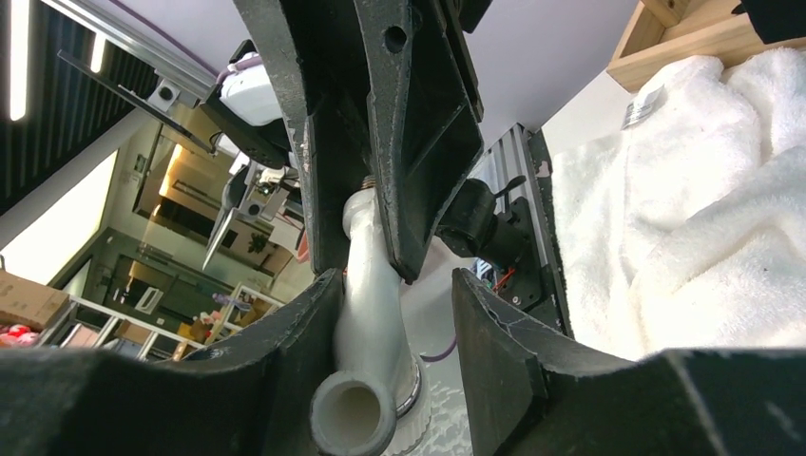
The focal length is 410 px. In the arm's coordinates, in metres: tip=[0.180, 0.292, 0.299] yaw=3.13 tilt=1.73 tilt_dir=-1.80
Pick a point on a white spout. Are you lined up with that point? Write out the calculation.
White spout: pixel (368, 394)
Spot straight below the gripper: (396, 275)
Error right in the picture ≈ 0.005 m, ignoring height (the point only appears left of the landing spot because of the viewpoint)
Error up in the picture ≈ -0.055 m
Picture right, in the arm's axes = (cos(yaw), sin(yaw)) = (cos(3.13), sin(3.13)) = (-1.000, 0.012)
Picture up, in the arm's axes = (-sin(yaw), cos(yaw)) = (-0.012, -1.000)
Move = error right · picture right + error up · picture up = 0.005 · (-1.000, 0.012) + (-0.055) · (-0.012, -1.000) = (-0.004, 0.055) m
Target = tip + move = (0.180, 0.292) + (-0.004, 0.055) = (0.176, 0.347) m
Distance to move = √((-0.004)² + 0.055²) = 0.055 m
Lined up (within 0.02 m)? 0.055 ≥ 0.02, so no
